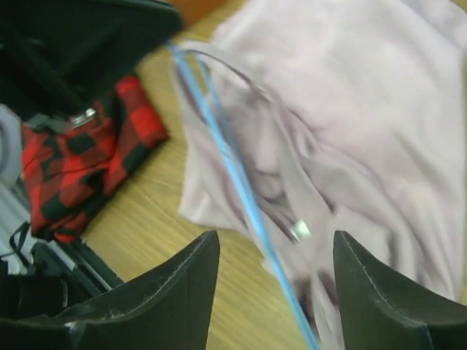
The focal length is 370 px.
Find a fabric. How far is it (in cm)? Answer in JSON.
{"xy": [347, 116], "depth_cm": 33.8}
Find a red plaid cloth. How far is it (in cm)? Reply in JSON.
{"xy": [75, 171], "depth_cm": 46.8}
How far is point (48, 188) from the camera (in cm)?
46.8
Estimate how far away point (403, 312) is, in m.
0.071
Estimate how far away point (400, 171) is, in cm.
29.0
